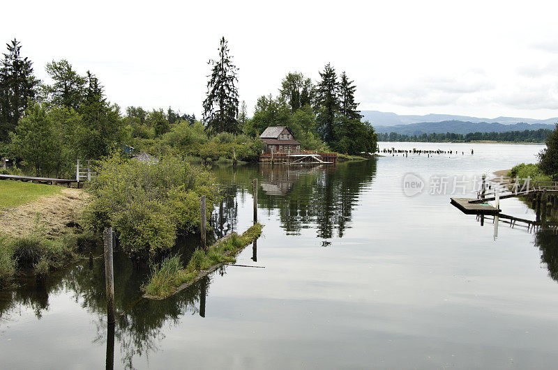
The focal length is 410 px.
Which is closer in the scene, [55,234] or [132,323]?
[132,323]

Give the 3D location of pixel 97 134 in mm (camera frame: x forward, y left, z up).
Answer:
(36656, 16249, 4571)

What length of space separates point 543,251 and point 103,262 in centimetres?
2255

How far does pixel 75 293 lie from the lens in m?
15.4

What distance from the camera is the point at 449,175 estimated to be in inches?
2608

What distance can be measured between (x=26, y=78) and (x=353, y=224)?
6187cm

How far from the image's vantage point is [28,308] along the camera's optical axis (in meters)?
14.0

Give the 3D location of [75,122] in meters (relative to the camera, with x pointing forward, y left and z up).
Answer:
(36.94, 18.39, 5.62)

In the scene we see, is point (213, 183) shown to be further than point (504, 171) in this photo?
No

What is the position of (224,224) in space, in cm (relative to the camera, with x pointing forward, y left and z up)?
(2775, 372, -265)

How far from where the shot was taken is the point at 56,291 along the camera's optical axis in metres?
15.4

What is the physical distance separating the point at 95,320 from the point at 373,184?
43.9 metres

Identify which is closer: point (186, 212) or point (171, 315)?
point (171, 315)

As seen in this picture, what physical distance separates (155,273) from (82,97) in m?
53.0

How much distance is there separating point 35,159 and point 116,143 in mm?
6433

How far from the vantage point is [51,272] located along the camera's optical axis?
56.4ft

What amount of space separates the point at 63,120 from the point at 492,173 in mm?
64088

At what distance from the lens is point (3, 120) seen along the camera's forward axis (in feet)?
196

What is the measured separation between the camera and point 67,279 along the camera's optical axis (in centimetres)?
1655

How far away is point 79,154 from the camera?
3650 centimetres

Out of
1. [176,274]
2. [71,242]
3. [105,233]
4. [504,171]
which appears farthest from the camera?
[504,171]

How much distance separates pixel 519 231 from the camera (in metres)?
26.9

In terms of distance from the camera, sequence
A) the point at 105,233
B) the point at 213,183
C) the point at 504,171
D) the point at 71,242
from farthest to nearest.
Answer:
the point at 504,171, the point at 213,183, the point at 71,242, the point at 105,233
